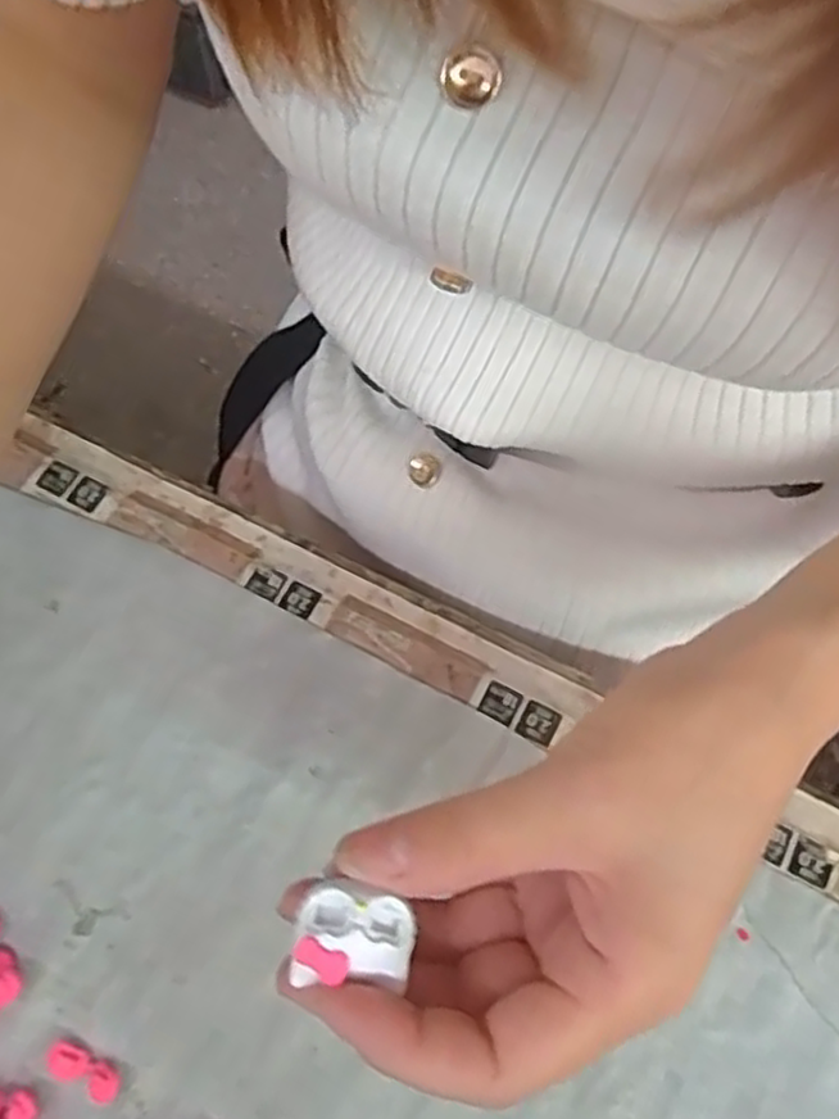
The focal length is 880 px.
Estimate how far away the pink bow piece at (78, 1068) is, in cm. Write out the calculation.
Opposite edges: (48, 1049), (119, 1091)
Real size ≈ 2.5 cm
Apparent size = sqrt((119 - 48)^2 + (1091 - 1049)^2) = 82 px
Depth = focal length * real size / apparent size = 880 * 2.5 / 82 = 26.8 cm
